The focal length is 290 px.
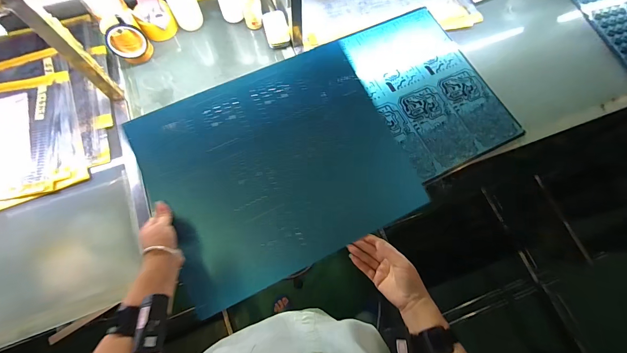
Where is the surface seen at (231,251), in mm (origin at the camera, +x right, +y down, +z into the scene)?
(-154, 141, 547)

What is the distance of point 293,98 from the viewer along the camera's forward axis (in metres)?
0.595

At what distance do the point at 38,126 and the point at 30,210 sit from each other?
20.3 cm

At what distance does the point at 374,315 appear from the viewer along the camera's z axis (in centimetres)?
96.3

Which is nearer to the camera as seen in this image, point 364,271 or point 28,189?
point 364,271

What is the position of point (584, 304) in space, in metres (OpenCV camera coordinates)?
(1.234, 0.585, 1.327)

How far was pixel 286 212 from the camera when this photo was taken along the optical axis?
22.12 inches

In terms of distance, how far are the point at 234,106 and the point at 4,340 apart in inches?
25.86

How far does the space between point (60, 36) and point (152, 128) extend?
10.26 inches

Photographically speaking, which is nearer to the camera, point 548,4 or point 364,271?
point 364,271

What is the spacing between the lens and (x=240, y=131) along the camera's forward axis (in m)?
0.574

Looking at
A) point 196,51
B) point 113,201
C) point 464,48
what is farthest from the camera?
point 464,48

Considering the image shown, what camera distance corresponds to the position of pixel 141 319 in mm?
375

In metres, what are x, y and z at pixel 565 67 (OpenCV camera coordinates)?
(0.890, -0.384, 1.026)

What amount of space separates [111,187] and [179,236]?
0.283m

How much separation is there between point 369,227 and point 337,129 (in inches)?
7.80

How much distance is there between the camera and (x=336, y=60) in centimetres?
63.2

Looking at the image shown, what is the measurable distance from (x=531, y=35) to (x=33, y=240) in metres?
1.765

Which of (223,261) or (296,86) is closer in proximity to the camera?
(223,261)

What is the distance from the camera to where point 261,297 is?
1242 millimetres

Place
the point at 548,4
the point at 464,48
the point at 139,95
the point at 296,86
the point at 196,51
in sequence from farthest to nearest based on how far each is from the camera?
1. the point at 464,48
2. the point at 548,4
3. the point at 196,51
4. the point at 139,95
5. the point at 296,86

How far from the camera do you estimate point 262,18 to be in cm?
82.4

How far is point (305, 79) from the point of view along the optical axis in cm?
61.3
